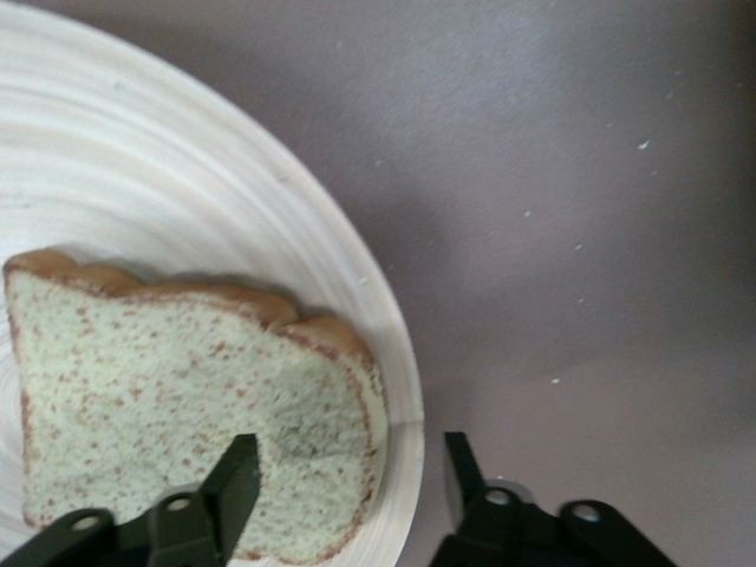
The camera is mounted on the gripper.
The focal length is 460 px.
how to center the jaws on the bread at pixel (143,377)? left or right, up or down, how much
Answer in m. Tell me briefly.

I'd say 0.073m left and 0.027m up.

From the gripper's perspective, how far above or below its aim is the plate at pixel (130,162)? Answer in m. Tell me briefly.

A correction of 0.102m up.

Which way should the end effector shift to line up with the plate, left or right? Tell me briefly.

From what I can see, left.

